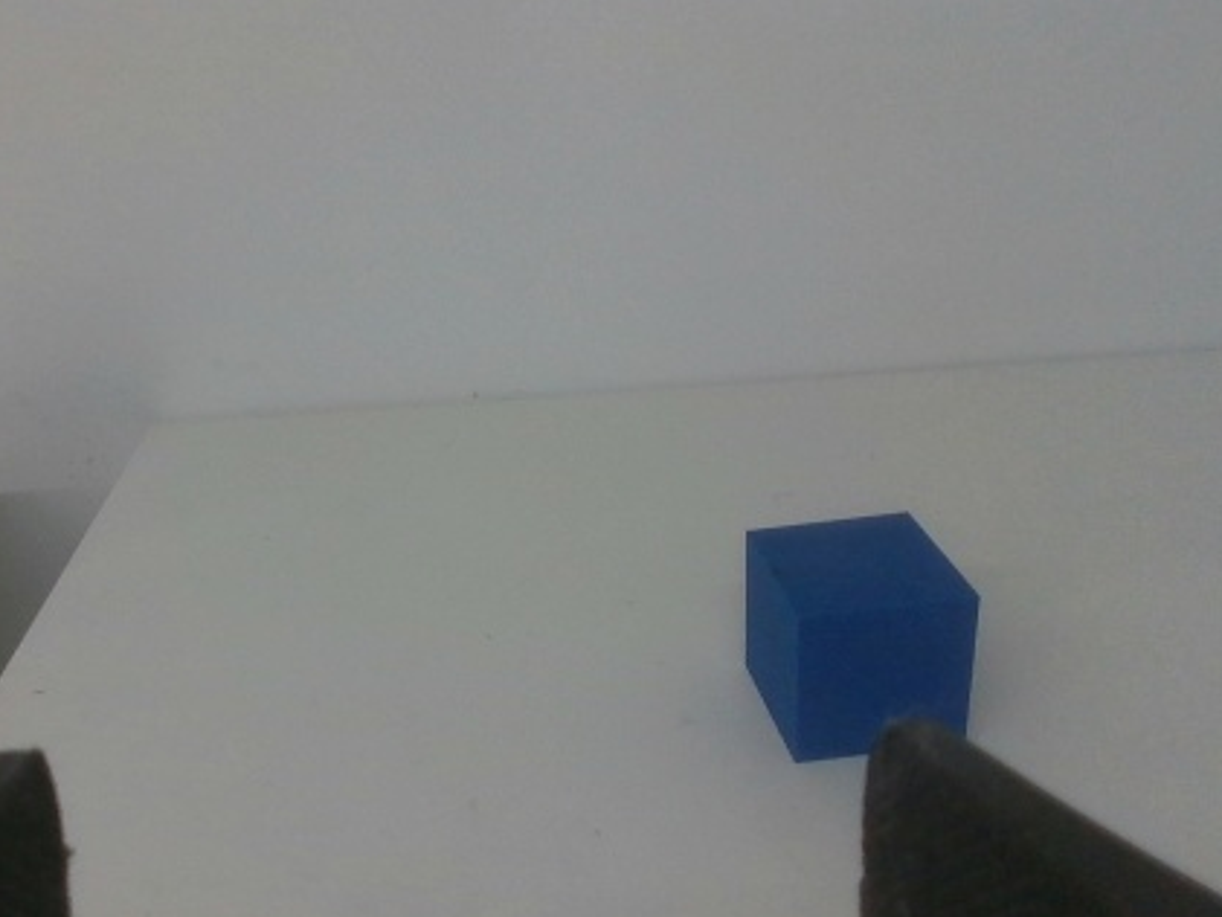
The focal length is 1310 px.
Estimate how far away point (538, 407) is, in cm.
63.8
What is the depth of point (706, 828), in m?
0.366
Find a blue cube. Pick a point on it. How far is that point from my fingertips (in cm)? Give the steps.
Where the fingertips would meet: at (475, 838), depth ≈ 11.9 cm
Blue cube: at (860, 596), depth ≈ 36.6 cm
Forward = object depth - fingertip depth = 36.6 - 11.9 = 24.7 cm
Right of the fingertips ≈ 11.5 cm
Down from the fingertips ≈ -0.3 cm
Straight-line distance = √(forward² + right² + down²) = √(24.7² + 11.5² + (-0.3)²) = 27.2 cm
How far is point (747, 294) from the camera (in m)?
0.617
